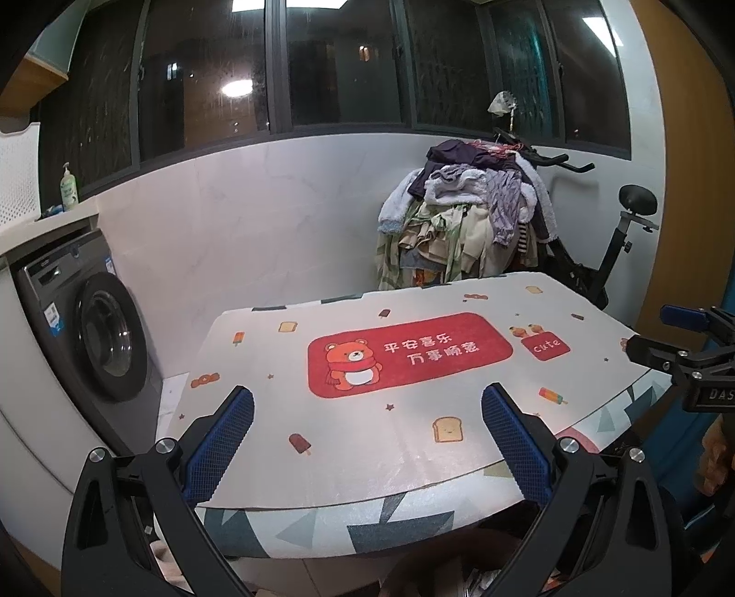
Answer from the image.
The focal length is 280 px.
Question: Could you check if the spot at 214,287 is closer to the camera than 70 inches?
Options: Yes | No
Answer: Yes

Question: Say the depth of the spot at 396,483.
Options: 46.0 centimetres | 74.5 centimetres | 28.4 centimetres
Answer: 28.4 centimetres

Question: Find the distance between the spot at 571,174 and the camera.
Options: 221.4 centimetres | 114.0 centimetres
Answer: 114.0 centimetres

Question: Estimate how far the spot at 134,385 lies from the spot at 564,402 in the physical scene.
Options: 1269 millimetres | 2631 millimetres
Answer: 1269 millimetres

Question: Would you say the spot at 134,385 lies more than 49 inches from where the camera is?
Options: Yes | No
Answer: No

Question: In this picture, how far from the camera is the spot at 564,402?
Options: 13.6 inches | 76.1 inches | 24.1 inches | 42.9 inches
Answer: 13.6 inches

